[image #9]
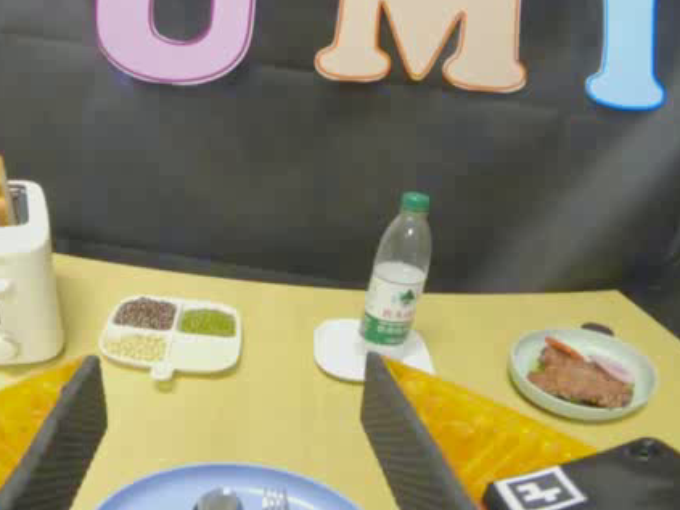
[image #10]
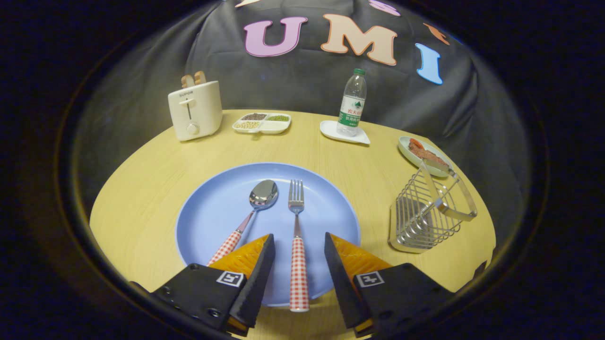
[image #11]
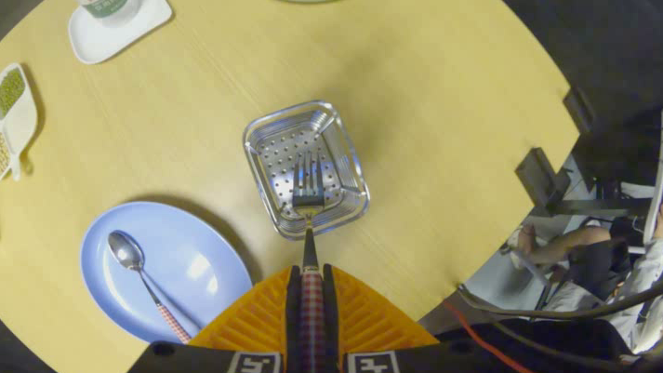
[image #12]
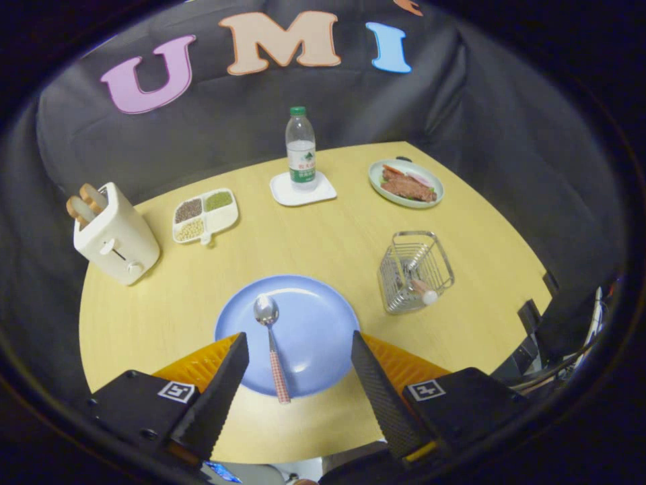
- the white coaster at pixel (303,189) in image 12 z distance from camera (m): 0.494
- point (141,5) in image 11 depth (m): 0.265
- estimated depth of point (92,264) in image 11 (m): 0.258
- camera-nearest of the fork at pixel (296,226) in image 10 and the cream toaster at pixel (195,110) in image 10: fork
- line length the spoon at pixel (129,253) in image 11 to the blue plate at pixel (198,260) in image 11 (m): 0.081
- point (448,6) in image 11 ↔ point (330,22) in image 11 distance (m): 0.193
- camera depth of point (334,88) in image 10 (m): 0.554
